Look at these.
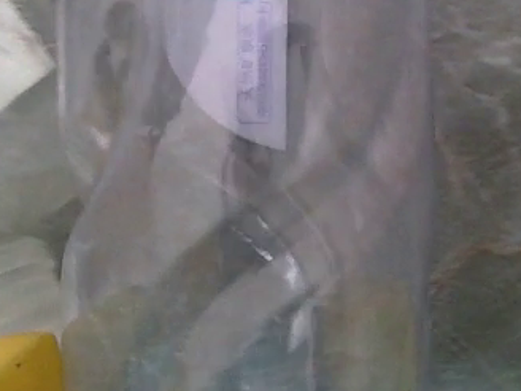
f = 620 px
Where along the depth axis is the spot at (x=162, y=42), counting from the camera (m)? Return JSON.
{"estimate_m": 0.124}

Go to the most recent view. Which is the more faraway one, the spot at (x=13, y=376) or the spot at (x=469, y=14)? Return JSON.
{"estimate": "spot at (x=469, y=14)"}

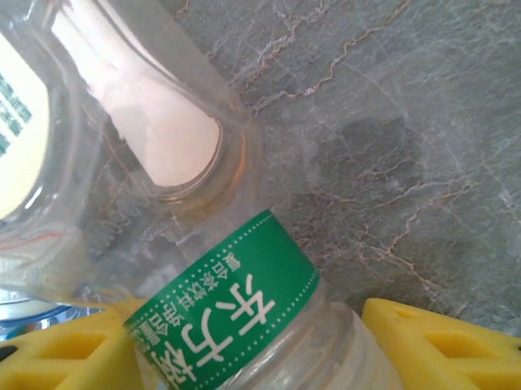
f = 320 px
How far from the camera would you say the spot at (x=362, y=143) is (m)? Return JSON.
{"estimate_m": 0.089}

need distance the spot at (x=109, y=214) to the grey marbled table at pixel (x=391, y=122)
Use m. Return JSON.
{"estimate_m": 0.081}

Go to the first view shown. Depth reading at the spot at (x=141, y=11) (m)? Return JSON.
{"estimate_m": 0.130}

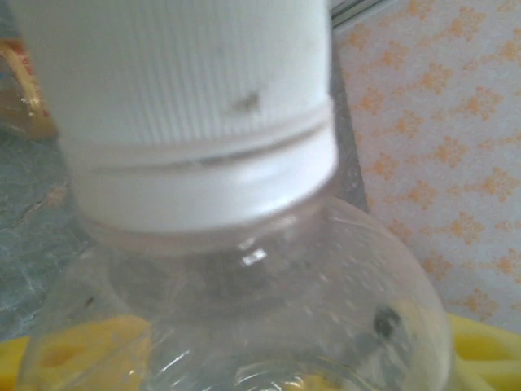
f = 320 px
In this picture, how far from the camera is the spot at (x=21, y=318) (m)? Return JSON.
{"estimate_m": 0.229}

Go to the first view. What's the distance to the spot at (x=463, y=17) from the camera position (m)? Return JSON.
{"estimate_m": 0.110}

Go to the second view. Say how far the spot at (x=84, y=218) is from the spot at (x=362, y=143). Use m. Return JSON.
{"estimate_m": 0.081}

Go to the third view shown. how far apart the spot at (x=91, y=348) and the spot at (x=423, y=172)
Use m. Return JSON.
{"estimate_m": 0.654}

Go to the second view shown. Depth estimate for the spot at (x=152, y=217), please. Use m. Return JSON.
{"estimate_m": 0.082}

